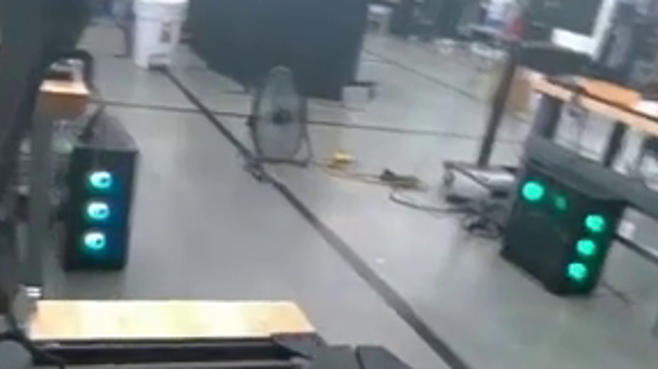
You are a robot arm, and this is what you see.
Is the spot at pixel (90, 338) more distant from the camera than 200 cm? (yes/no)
No
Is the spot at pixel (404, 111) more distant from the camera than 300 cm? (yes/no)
Yes
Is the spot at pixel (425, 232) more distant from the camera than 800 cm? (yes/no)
No
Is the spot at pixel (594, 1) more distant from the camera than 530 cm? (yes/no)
No
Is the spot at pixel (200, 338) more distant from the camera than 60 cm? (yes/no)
Yes
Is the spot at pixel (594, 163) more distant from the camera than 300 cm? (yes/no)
Yes
